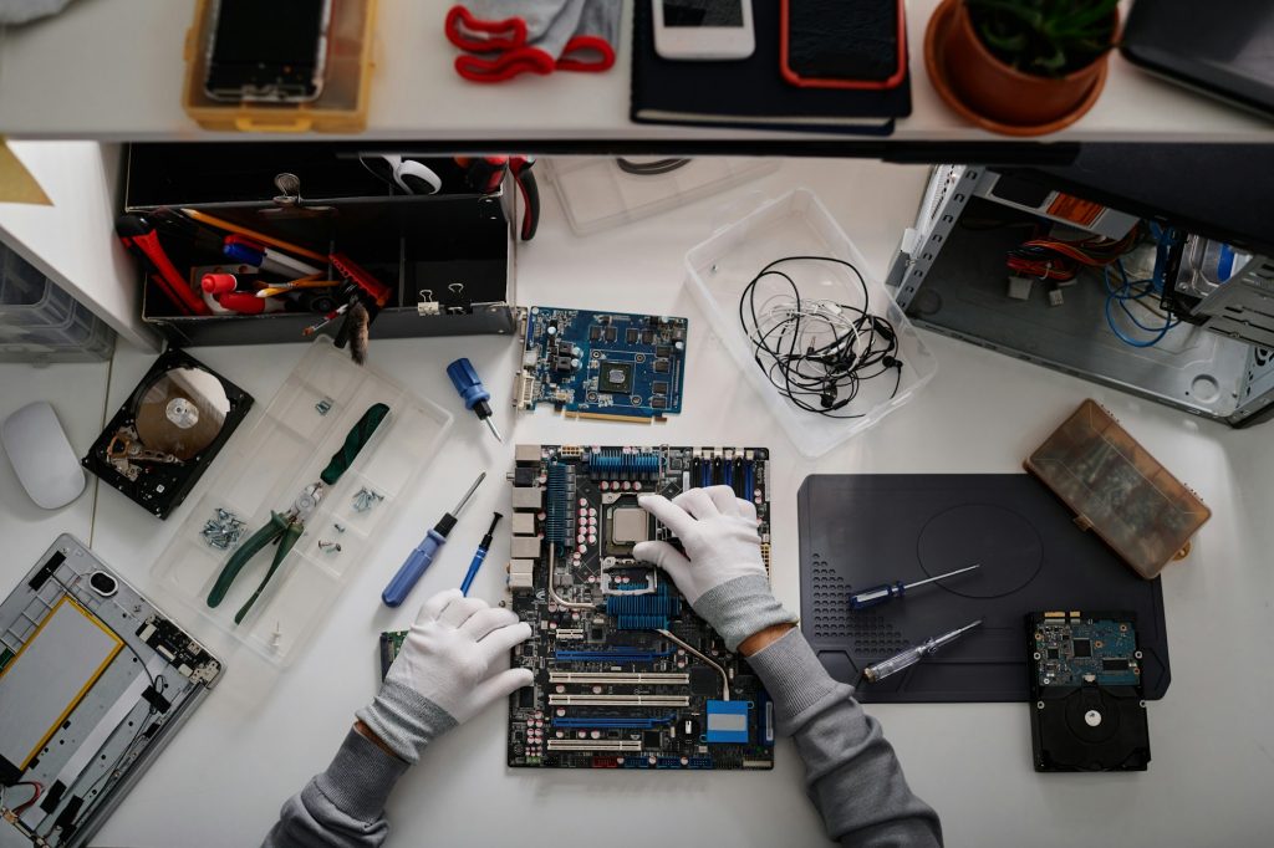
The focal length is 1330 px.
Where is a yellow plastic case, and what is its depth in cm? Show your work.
Position in the image: (1119, 489)
Edges: (1054, 430), (1186, 552)
Size in the image = √((1186 − 1054)² + (552 − 430)²) = 180 px
Real size ≈ 17.1 cm
Distance from the camera = focal length × real size ÷ size in the image = 1330 × 17.1 ÷ 180 = 126.4 cm
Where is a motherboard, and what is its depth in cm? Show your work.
Position in the image: (623, 618)
Edges: (592, 447), (651, 767)
Size in the image = √((651 − 592)² + (767 − 447)²) = 325 px
Real size ≈ 30.2 cm
Distance from the camera = focal length × real size ÷ size in the image = 1330 × 30.2 ÷ 325 = 123.6 cm
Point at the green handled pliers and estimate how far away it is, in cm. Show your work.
Position in the image: (295, 516)
Edges: (218, 604), (386, 407)
Size in the image = √((386 − 218)² + (604 − 407)²) = 259 px
Real size ≈ 24.2 cm
Distance from the camera = focal length × real size ÷ size in the image = 1330 × 24.2 ÷ 259 = 124.3 cm
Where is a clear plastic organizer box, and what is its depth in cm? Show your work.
Position in the image: (279, 483)
Edges: (218, 626), (386, 378)
Size in the image = √((386 − 218)² + (626 − 378)²) = 300 px
Real size ≈ 28.5 cm
Distance from the camera = focal length × real size ÷ size in the image = 1330 × 28.5 ÷ 300 = 126.3 cm
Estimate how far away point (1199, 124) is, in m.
0.960
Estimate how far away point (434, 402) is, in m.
1.287
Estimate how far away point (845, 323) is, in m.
1.309
